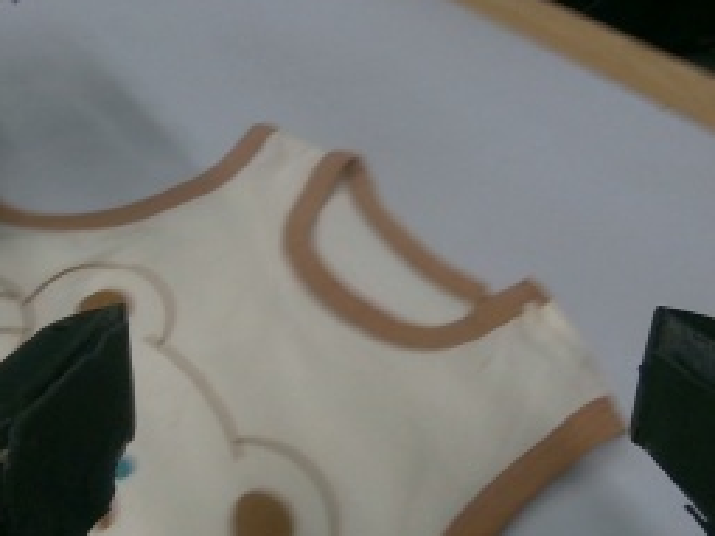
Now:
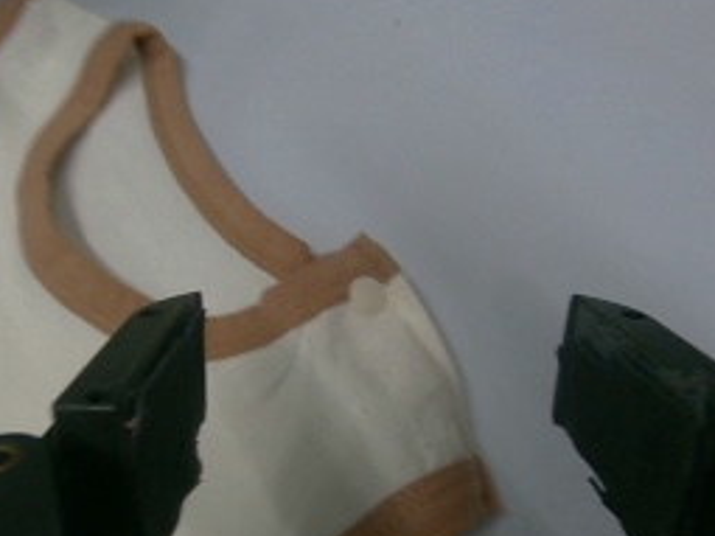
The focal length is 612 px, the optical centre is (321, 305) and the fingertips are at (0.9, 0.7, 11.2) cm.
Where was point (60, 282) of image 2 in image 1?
[331, 303]
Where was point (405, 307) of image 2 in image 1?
[558, 318]
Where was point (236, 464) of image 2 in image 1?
[464, 407]
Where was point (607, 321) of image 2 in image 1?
[706, 337]
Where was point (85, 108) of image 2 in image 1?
[315, 202]
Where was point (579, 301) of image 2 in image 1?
[666, 314]
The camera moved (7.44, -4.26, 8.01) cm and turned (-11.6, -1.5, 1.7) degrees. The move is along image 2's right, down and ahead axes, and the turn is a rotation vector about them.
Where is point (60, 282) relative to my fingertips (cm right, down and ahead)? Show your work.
Same point in image 1: (331, 303)
Lens distortion: small
Corrected for the turn = (331, 303) rotated by (11.6, 1.5, -1.7) degrees = (346, 177)
Disparity in x = 346 − 60 = 286 px
Pixels from centre = 346 − 321 = 25 px
Depth = (focal length × move right − pixels from centre × move ahead) / disparity = (612 × 7.44 − 25 × 8.01) / 286 = (4553.28 − 200.25) / 286 = 4353.03 / 286 = 15.2 cm
Right of the camera = (x − centre x) × depth / focal length = (60 − 321) × 15.2 / 612 = -6.5 cm
Down from the camera = (y − centre y) × depth / focal length = (282 − 305) × 15.2 / 612 = -0.6 cm
From the fingertips = (right, down, depth) − fingertips = (-6.5, -0.6, 15.2) − (0.9, 0.7, 11.2) = (-7.4, -1.3, 4.0) cm
If I closed now, would that point be between the fingertips? no
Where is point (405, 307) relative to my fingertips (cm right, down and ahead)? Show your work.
Same point in image 1: (558, 318)
Lens distortion: small
Corrected for the turn = (558, 318) rotated by (11.6, 1.5, -1.7) degrees = (579, 185)
Disparity in x = 579 − 405 = 174 px
Pixels from centre = 579 − 321 = 258 px
Depth = (focal length × move right − pixels from centre × move ahead) / disparity = (612 × 7.44 − 258 × 8.01) / 174 = (4553.28 − 2066.58) / 174 = 2486.7 / 174 = 14.3 cm
Right of the camera = (x − centre x) × depth / focal length = (405 − 321) × 14.3 / 612 = 2.0 cm
Down from the camera = (y − centre y) × depth / focal length = (307 − 305) × 14.3 / 612 = 0.0 cm
From the fingertips = (right, down, depth) − fingertips = (2.0, 0.0, 14.3) − (0.9, 0.7, 11.2) = (1.1, -0.7, 3.1) cm
If I closed now, would that point be between the fingertips? no
